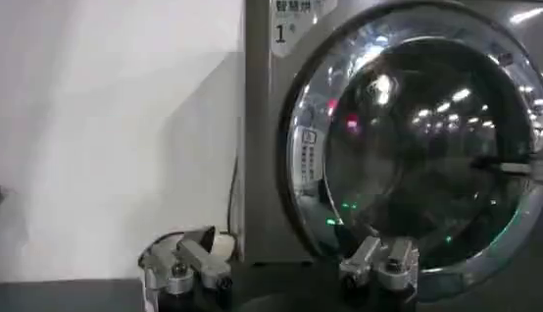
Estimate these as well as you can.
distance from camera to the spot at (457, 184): 680 mm
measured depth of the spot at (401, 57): 643 mm
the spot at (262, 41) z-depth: 591 mm
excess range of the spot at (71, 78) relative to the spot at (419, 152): 377 mm
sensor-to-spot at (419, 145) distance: 681 mm
